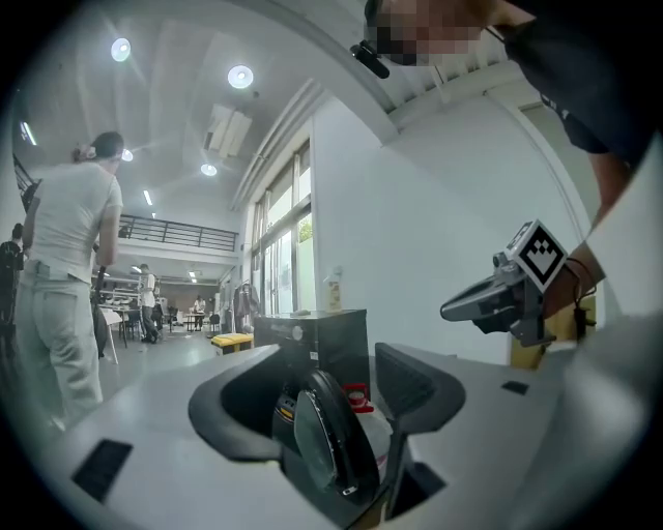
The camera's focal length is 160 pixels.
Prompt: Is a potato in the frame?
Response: nope

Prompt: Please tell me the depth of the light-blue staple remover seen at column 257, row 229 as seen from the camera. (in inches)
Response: no light-blue staple remover in this image

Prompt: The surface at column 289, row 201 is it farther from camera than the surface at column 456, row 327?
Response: yep

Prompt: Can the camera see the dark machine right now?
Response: yep

